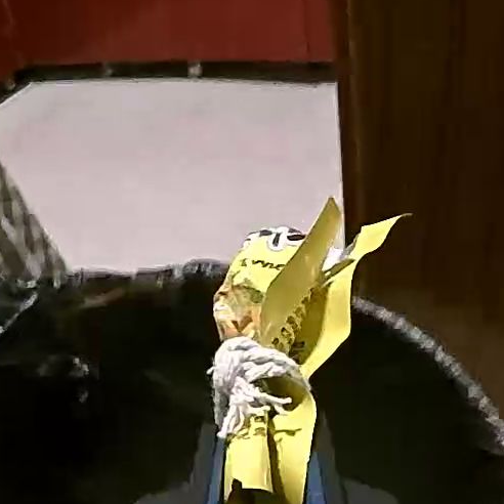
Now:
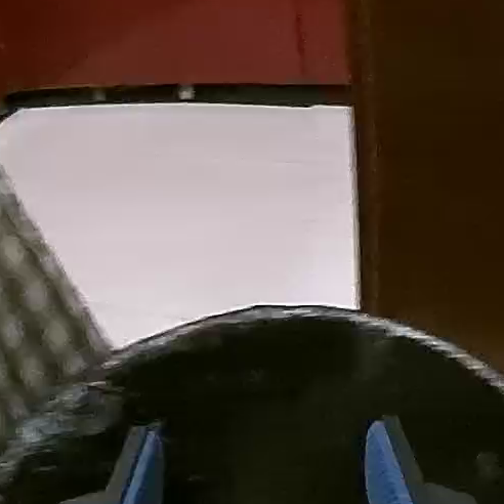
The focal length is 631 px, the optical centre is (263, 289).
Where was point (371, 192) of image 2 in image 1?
[357, 167]
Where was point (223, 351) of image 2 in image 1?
[164, 316]
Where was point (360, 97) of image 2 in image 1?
[343, 73]
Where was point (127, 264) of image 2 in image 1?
[125, 240]
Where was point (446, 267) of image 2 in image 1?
[433, 246]
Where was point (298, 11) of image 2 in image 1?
out of view
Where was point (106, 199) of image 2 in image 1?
[108, 174]
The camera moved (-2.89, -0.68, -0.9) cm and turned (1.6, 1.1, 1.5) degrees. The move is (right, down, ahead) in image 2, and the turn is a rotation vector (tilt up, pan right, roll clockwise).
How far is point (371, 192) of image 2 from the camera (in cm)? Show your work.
Same point in image 1: (357, 167)
Lens distortion: small
With the camera's turn undone = (357, 167) rotated by (-1.6, -1.1, -1.5) degrees = (341, 183)
Parallax in x = 341 - 371 = -30 px
Pixels from centre = 341 - 263 = 78 px
Depth = (focal length × move right - pixels from centre × move ahead) / parallax = (631 × (-2.89) - 78 × (-0.9)) / (-30) = (-1823.59 - (-70.2)) / (-30) = -1753.39 / (-30) = 58.4 cm
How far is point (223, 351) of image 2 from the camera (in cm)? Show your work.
Same point in image 1: (164, 316)
Lens distortion: small
With the camera's turn undone = (164, 316) rotated by (-1.6, -1.1, -1.5) degrees = (152, 337)
Parallax in x = 152 - 223 = -71 px
Pixels from centre = 152 - 263 = -111 px
Depth = (focal length × move right - pixels from centre × move ahead) / parallax = (631 × (-2.89) - (-111) × (-0.9)) / (-71) = (-1823.59 - 99.9) / (-71) = -1923.49 / (-71) = 27.1 cm
